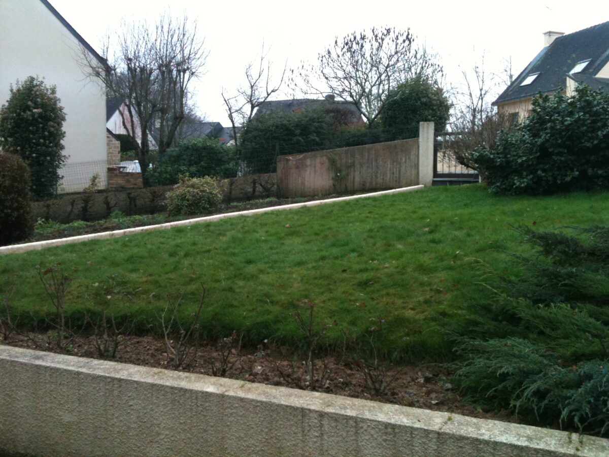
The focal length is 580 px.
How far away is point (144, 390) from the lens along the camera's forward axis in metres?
3.49

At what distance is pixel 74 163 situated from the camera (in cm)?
2086

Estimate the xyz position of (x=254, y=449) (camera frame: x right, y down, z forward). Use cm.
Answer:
(-28, 123, 326)

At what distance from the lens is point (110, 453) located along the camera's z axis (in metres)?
3.62

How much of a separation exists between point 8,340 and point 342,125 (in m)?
17.4

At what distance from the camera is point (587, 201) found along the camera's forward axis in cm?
831

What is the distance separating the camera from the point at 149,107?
21547 millimetres

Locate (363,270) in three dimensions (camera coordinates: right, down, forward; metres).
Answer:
(0.61, 0.44, 6.06)

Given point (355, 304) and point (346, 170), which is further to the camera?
point (346, 170)

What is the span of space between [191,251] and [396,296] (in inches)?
129

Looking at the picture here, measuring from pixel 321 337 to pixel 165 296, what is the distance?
1.96 meters

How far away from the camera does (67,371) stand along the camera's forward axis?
371 centimetres

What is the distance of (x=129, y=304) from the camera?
584 centimetres

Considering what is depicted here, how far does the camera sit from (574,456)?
2568 mm

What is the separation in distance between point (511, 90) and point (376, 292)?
25.1 meters

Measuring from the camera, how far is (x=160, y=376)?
3561 mm

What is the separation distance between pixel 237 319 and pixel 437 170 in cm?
925

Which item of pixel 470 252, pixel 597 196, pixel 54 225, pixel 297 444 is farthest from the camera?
pixel 54 225

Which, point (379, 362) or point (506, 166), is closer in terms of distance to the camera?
point (379, 362)

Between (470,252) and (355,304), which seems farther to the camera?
(470,252)

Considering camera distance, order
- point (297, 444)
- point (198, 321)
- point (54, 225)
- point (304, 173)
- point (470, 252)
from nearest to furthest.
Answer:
1. point (297, 444)
2. point (198, 321)
3. point (470, 252)
4. point (54, 225)
5. point (304, 173)

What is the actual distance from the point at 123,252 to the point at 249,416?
512 cm

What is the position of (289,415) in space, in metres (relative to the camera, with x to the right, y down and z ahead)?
(-0.08, 1.01, 3.15)
